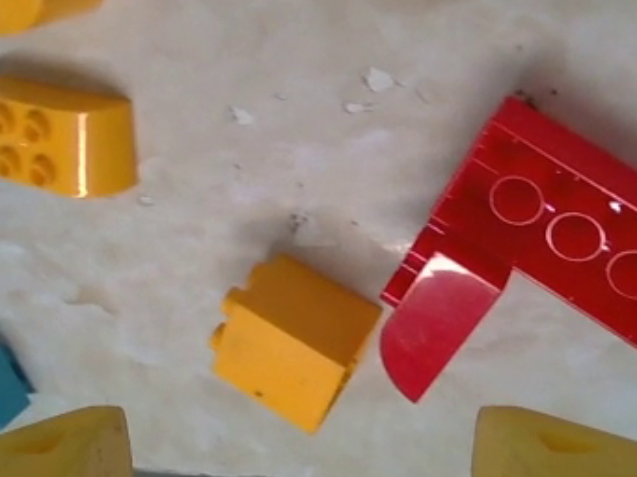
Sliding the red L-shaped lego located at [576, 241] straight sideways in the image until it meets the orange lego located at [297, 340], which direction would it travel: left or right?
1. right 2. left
2
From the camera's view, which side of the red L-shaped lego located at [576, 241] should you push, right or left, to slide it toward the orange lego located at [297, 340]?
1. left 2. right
2
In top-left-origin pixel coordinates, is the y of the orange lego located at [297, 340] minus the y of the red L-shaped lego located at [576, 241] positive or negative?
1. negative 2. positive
2
